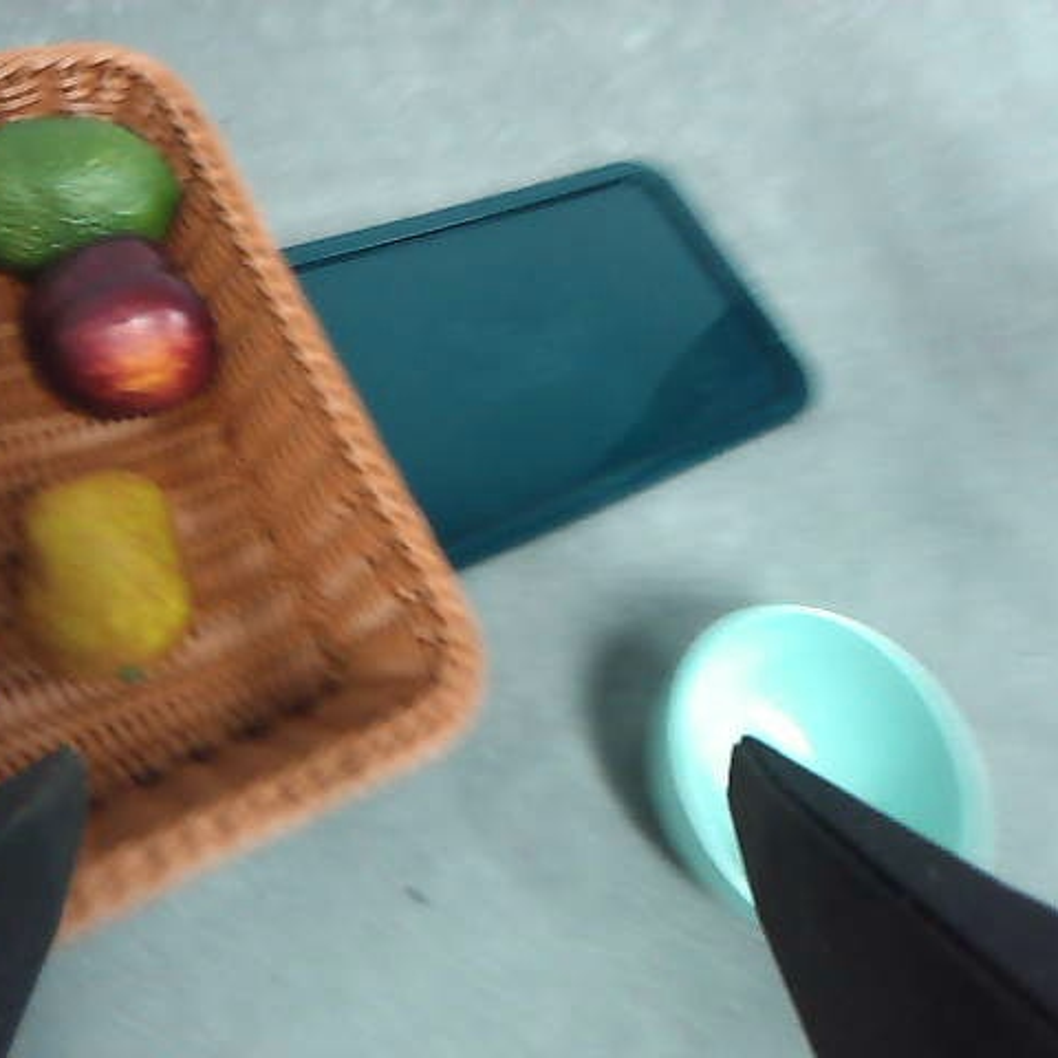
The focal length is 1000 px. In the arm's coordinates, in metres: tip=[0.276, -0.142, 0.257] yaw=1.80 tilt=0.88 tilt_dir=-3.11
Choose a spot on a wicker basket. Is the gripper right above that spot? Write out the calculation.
Wicker basket: at (373, 574)
Where the gripper would land: (250, 965)
Error right in the image ≈ 0.029 m
Error up in the image ≈ 0.120 m
Image right, in the arm's axes = (cos(yaw), sin(yaw)) = (cos(1.80), sin(1.80)) = (-0.227, 0.974)
Image up, in the arm's axes = (-sin(yaw), cos(yaw)) = (-0.974, -0.227)
Move = error right * image right + error up * image up = 0.029 * (-0.227, 0.974) + 0.120 * (-0.974, -0.227) = (-0.123, 0.001) m
New position = tip + move = (0.276, -0.142) + (-0.123, 0.001) = (0.153, -0.141) m
Length of the move = sqrt((-0.123)^2 + 0.001^2) = 0.123 m
Lined up (within 0.02 m)? 0.123 >= 0.02, so no
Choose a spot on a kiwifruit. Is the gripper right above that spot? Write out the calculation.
Kiwifruit: at (104, 574)
Where the gripper would land: (250, 965)
Error right in the image ≈ -0.058 m
Error up in the image ≈ 0.103 m
Image right, in the arm's axes = (cos(yaw), sin(yaw)) = (cos(1.80), sin(1.80)) = (-0.227, 0.974)
Image up, in the arm's axes = (-sin(yaw), cos(yaw)) = (-0.974, -0.227)
Move = error right * image right + error up * image up = -0.058 * (-0.227, 0.974) + 0.103 * (-0.974, -0.227) = (-0.087, -0.080) m
New position = tip + move = (0.276, -0.142) + (-0.087, -0.080) = (0.189, -0.222) m
Length of the move = sqrt((-0.087)^2 + (-0.080)^2) = 0.118 m
Lined up (within 0.02 m)? 0.118 >= 0.02, so no
